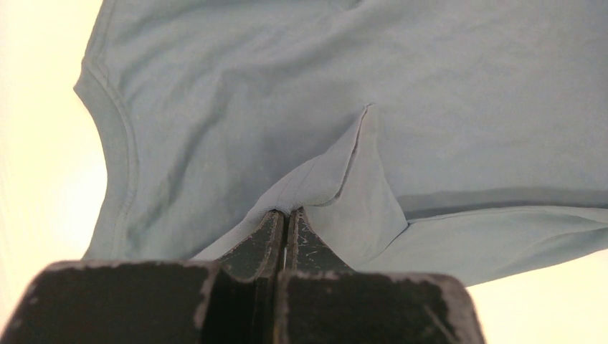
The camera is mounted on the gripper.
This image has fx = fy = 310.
Measured from the camera, the farther of the spot at pixel [244, 269] and the spot at pixel [486, 177] is the spot at pixel [486, 177].
Along the camera's viewing axis, the spot at pixel [259, 239] is 9.8 cm out.
The image puts the spot at pixel [223, 62] at a depth of 29.3 cm.
The distance between the lens and the spot at pixel [259, 166] is 29.9 cm.
